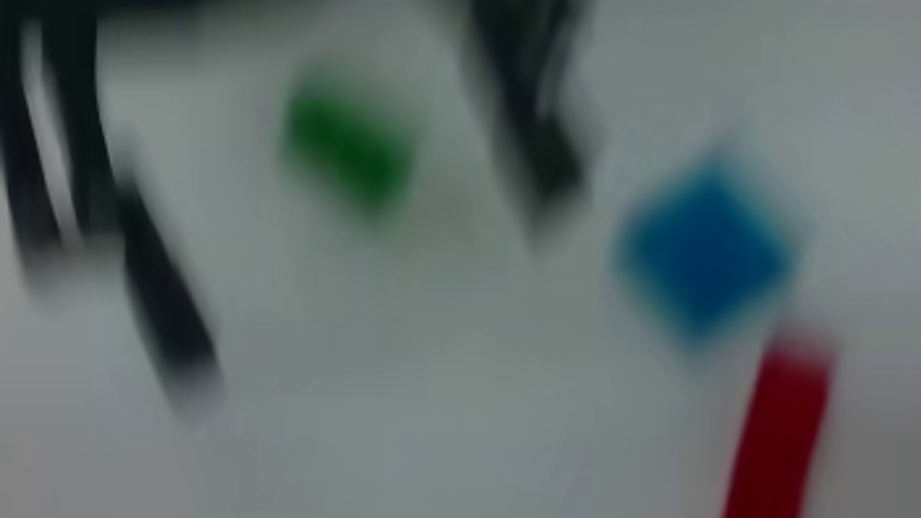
Q: If the red block @ column 788, row 396 got shoved away from the green block @ column 341, row 139, would it move to the right from the camera's view?
A: yes
Q: With the camera turned upside down around its lens axis, which side of the red block @ column 788, row 396 would the green block @ column 341, row 139 be on, left or right?
A: right
